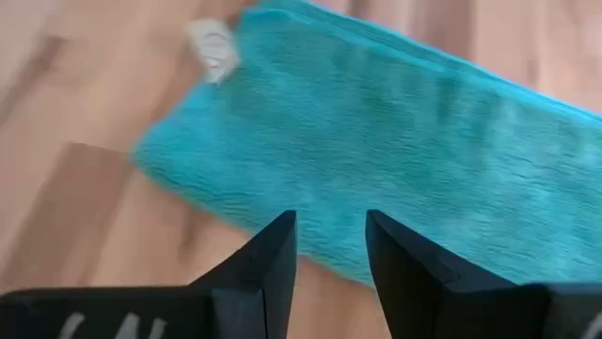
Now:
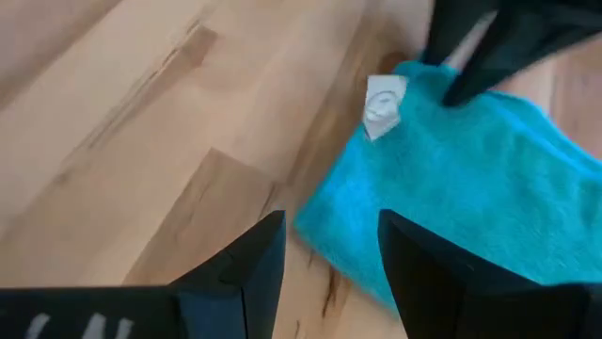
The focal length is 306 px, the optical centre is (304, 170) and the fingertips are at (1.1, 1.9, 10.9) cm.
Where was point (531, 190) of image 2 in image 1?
[383, 99]
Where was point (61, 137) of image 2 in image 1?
out of view
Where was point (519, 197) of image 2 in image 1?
[371, 107]
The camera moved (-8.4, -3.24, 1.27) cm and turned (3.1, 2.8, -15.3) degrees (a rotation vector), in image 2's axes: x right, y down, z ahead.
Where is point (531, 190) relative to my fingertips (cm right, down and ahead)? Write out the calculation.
In image 1: (383, 99)
Lens distortion: small
Without the rotation = (383, 99) rotated by (-3.1, -2.8, 15.3) degrees = (380, 138)
Parallax in x = 380 - 531 = -151 px
Pixels from centre = 380 - 304 = 76 px
Depth = (focal length * move right - pixels from centre * move ahead) / parallax = (306 * (-8.4) - 76 * 1.27) / (-151) = (-2570.4 - 96.52) / (-151) = -2666.92 / (-151) = 17.7 cm
Right of the camera: about 13.3 cm
Down from the camera: about 1.2 cm
Offset = (right, down, depth) - fingertips = (13.3, 1.2, 17.7) - (1.1, 1.9, 10.9) = (12.2, -0.7, 6.8) cm
Would closing now pinch that exact spot? no
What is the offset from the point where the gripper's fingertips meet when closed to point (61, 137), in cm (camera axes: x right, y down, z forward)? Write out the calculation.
In image 1: out of view, so can't triangulate
Depth by eye: about 13.7 cm
Right of the camera = (x - centre x) * depth / focal length = (61 - 304) * 13.7 / 306 = -10.9 cm
Down from the camera = (y - centre y) * depth / focal length = (137 - 170) * 13.7 / 306 = -1.5 cm
Offset = (right, down, depth) - fingertips = (-10.9, -1.5, 13.7) - (1.1, 1.9, 10.9) = (-12.0, -3.4, 2.8) cm
Would closing now pinch that exact spot? no
